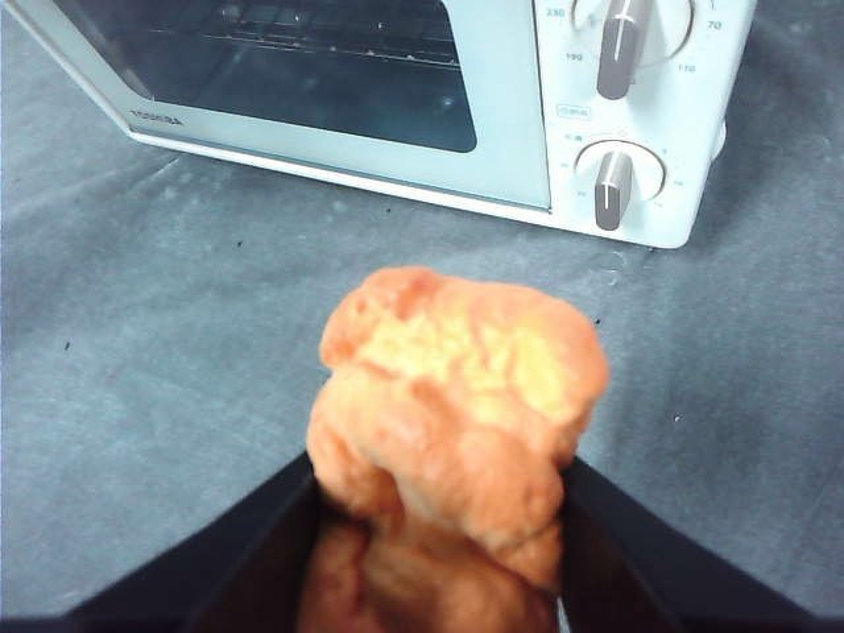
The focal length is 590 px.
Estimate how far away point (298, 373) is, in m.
0.333
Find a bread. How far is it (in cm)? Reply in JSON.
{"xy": [452, 409], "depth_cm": 9.7}
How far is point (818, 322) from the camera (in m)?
0.284
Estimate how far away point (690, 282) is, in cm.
30.7
